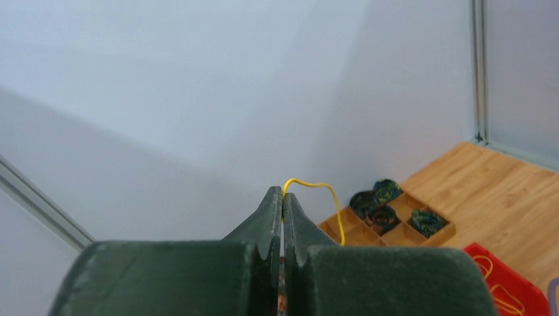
**Kindly provide the distance between the spot at (24, 152) and the spot at (46, 274). [inches] Just the number.**
11.6

**The spot at (46, 274) closer than the spot at (24, 152)?**
No

**What distance is there between the spot at (513, 275) and the spot at (338, 167), in inches? Just the number.**
18.4

**Depth to the spot at (209, 110), please. [inches] Just the number.**
25.7

**What's the range from the camera to the spot at (103, 184), in inches? Just the number.**
24.6

